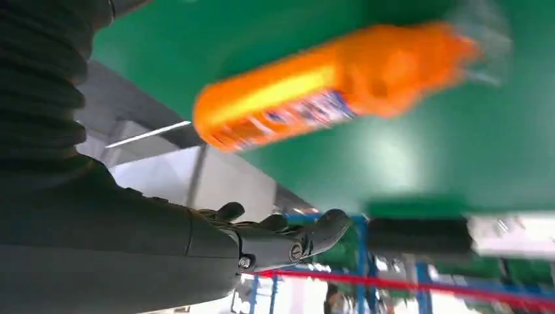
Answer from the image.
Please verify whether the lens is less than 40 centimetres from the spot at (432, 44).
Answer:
Yes
